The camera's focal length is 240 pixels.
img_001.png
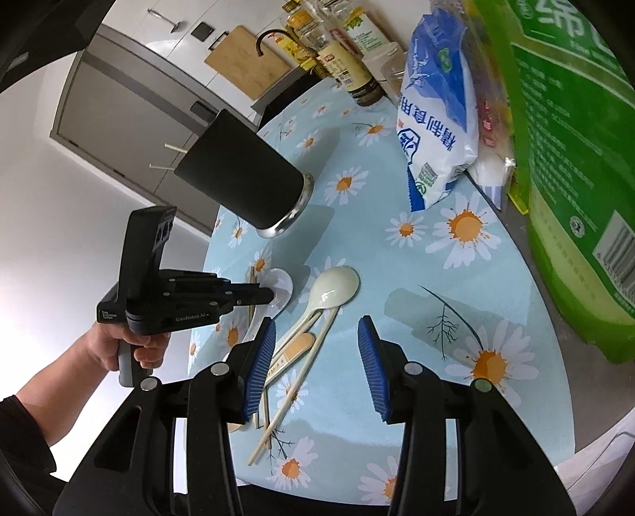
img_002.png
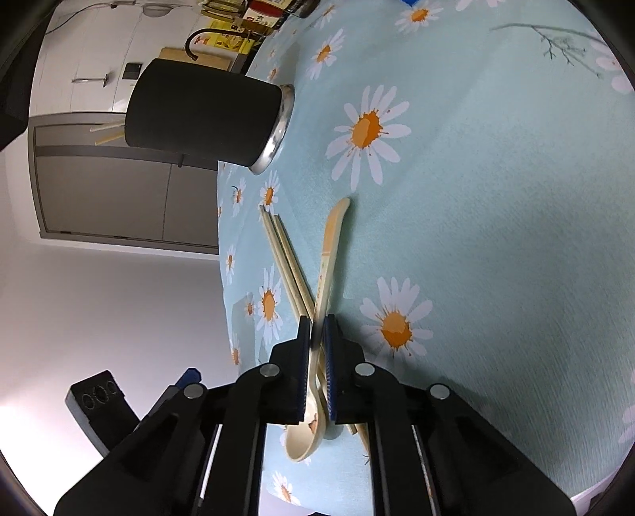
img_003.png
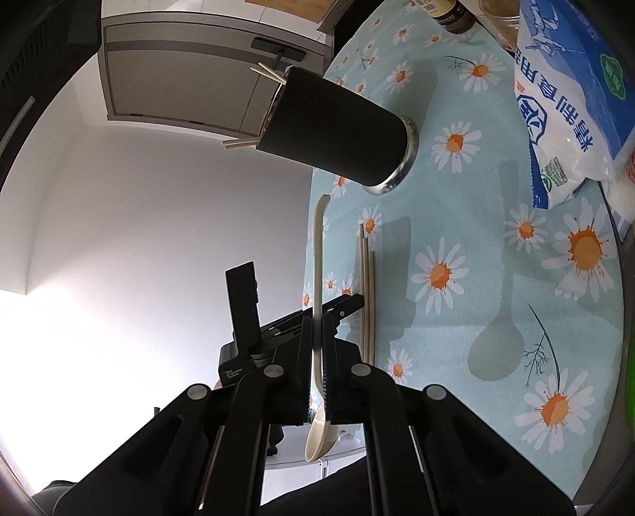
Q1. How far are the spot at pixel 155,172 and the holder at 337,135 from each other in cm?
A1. 160.3

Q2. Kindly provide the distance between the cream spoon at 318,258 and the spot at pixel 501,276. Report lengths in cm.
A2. 13.9

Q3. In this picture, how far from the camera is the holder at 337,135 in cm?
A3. 22.4

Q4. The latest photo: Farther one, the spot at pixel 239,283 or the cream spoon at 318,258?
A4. spot at pixel 239,283

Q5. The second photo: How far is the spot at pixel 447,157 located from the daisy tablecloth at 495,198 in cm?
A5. 2.7

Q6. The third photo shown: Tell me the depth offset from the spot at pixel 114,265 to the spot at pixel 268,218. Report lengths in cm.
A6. 52.2

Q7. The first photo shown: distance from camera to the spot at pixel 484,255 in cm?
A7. 14.2

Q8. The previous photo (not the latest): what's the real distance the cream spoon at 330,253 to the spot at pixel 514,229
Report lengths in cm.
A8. 8.7

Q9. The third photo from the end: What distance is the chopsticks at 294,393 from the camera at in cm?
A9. 19.6

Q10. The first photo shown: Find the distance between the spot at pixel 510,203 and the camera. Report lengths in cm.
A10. 13.8

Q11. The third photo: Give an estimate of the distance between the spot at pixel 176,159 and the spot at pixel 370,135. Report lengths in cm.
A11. 163.7

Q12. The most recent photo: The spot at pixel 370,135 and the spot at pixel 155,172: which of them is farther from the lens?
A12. spot at pixel 155,172

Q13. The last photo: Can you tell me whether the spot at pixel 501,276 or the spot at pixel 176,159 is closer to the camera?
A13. spot at pixel 501,276

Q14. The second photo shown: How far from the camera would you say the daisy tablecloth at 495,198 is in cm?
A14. 6.2

